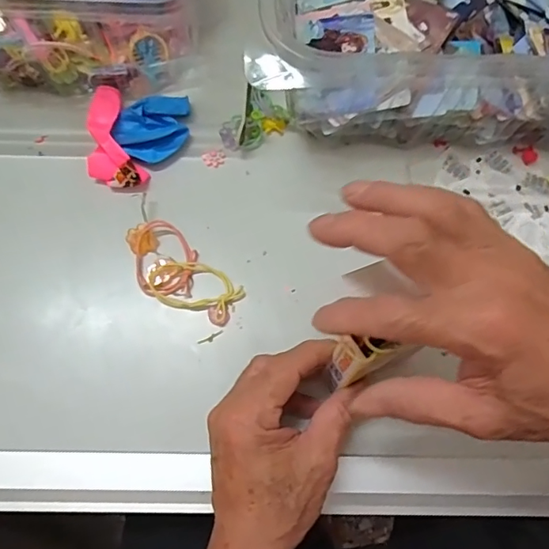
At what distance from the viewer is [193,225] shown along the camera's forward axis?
0.400m

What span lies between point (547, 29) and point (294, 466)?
0.398 metres

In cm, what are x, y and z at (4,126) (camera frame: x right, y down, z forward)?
(-23.1, -12.7, 42.8)

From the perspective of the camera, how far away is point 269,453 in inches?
11.09

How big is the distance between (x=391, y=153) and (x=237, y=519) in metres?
0.305

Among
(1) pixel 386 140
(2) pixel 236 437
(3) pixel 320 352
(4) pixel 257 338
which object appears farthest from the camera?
(1) pixel 386 140

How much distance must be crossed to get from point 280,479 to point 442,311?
13.9 centimetres

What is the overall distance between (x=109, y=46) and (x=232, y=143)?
0.129m

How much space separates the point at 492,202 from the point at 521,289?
0.222 metres

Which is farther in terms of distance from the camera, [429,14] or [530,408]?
[429,14]

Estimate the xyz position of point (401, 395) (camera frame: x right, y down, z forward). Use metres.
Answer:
(0.063, 0.060, 0.247)

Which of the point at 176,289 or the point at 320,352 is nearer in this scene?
the point at 320,352

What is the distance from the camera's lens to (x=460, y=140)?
42.0cm

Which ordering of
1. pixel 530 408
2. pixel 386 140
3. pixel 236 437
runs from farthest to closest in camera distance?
pixel 386 140, pixel 236 437, pixel 530 408

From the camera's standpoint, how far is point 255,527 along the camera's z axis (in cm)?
28.0

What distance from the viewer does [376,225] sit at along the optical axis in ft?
0.767

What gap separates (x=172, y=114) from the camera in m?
0.420

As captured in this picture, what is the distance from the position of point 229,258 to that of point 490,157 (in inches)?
9.52

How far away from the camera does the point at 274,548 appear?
0.921 ft

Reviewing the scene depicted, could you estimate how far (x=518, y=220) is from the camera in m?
0.409

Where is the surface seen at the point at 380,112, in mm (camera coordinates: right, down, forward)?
(81, -123, 381)

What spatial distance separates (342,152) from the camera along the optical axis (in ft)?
1.397

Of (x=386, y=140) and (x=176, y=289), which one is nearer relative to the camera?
(x=176, y=289)
